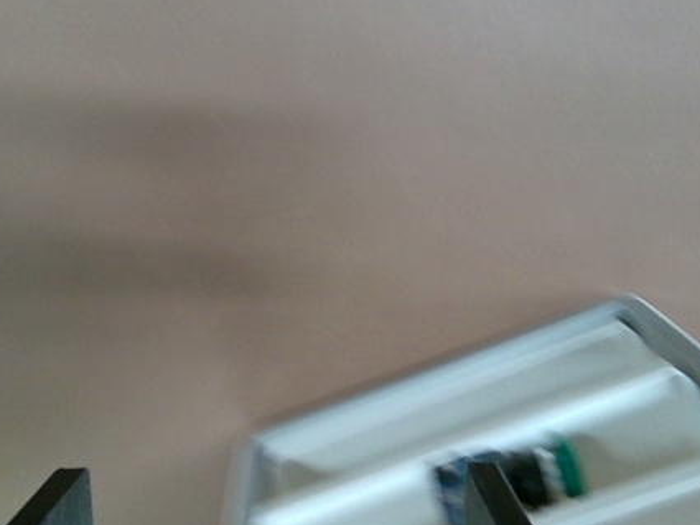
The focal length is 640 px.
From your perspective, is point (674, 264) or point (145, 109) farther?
point (674, 264)

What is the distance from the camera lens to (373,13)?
1.162 ft

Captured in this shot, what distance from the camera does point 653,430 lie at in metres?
0.357

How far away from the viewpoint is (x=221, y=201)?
391mm

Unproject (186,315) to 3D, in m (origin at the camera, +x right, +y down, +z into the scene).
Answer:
(-0.108, 0.035, 0.419)

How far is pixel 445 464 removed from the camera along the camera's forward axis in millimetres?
354

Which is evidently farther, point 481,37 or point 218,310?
point 218,310

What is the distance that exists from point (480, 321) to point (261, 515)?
0.608ft

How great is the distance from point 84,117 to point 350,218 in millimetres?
170

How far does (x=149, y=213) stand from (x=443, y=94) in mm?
193

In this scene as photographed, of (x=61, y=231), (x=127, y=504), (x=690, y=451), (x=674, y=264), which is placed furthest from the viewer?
(x=127, y=504)

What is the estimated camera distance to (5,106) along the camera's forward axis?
0.361 meters

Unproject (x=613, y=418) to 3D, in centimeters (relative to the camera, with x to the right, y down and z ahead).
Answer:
(14.2, 8.4, 35.4)

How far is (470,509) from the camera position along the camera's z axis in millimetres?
144

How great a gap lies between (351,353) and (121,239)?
0.169m

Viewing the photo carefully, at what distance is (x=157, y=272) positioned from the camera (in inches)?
16.00

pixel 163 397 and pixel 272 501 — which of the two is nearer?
pixel 272 501

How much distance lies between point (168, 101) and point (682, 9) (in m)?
0.298

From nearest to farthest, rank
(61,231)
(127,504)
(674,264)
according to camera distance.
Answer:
1. (61,231)
2. (674,264)
3. (127,504)

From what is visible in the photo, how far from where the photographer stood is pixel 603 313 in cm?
41.7

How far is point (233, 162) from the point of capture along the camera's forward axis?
38.2 cm

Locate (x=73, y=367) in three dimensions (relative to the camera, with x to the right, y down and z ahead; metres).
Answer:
(-0.189, 0.072, 0.430)

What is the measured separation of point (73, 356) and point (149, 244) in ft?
0.329
